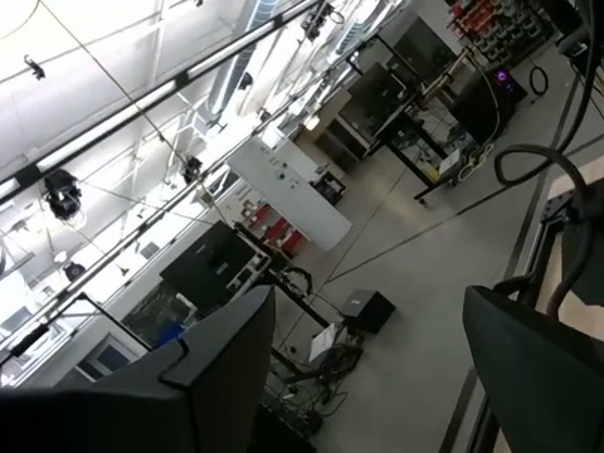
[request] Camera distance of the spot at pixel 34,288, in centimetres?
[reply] 477 cm.
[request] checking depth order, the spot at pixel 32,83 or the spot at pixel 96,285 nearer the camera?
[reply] The spot at pixel 32,83.
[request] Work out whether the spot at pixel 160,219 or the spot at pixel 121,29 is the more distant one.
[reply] The spot at pixel 160,219.
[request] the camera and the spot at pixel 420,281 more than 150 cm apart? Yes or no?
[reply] Yes.
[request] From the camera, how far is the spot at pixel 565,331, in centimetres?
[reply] 7 cm.
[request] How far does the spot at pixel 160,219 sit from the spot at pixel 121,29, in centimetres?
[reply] 231 cm.
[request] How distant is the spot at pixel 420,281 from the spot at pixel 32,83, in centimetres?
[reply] 326 cm.
